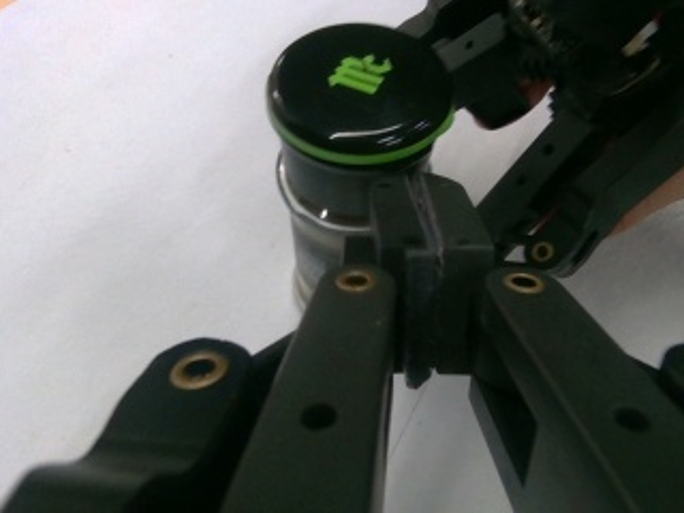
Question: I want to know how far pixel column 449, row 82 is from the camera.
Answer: 10.3 centimeters.

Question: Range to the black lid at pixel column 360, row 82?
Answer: 10.2 centimeters.

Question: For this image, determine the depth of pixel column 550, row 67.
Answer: 12.2 centimeters.

